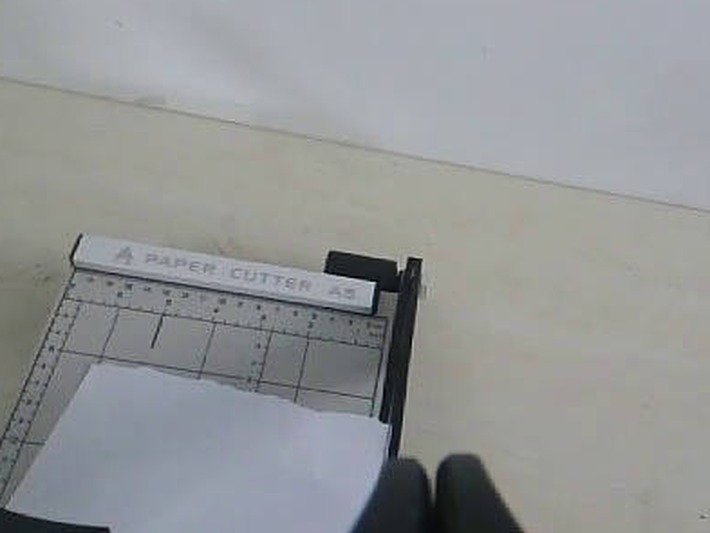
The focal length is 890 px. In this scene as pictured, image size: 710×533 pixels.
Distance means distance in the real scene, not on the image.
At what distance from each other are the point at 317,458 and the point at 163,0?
289 mm

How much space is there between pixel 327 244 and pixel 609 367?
188 mm

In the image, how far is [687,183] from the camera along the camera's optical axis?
576 millimetres

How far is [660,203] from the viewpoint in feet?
1.949

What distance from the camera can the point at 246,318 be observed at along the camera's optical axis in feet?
1.597

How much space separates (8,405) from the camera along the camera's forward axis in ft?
1.614

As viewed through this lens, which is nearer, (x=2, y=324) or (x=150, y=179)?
(x=2, y=324)

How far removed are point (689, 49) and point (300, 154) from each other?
10.06 inches

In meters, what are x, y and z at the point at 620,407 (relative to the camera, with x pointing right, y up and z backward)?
(0.153, -0.081, -0.505)

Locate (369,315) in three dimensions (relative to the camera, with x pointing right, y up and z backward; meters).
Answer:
(0.008, -0.027, -0.490)

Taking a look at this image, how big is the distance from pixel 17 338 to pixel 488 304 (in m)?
0.270

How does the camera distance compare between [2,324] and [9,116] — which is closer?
[2,324]

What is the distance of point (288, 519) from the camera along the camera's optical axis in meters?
0.424

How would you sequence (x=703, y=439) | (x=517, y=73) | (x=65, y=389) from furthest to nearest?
(x=517, y=73), (x=703, y=439), (x=65, y=389)

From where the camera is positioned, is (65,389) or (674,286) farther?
(674,286)

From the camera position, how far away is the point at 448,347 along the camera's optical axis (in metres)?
0.524

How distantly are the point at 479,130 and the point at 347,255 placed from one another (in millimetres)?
135

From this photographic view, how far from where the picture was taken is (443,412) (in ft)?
1.637

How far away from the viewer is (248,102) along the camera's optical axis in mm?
602

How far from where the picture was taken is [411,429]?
492 millimetres

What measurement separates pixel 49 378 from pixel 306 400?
0.127 m

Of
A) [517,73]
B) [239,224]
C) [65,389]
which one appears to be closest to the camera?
[65,389]

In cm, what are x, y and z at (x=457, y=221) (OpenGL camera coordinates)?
(6.7, 3.0, -57.8)
